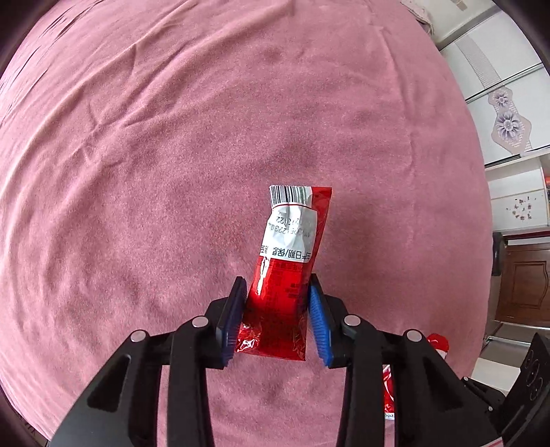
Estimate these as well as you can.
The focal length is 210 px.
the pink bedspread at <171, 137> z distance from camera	0.131 meters.
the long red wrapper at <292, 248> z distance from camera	0.102 meters.
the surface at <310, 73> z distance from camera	0.165 meters.
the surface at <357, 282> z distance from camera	0.158 meters.
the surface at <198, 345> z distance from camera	0.064 meters.
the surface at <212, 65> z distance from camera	0.141 meters.
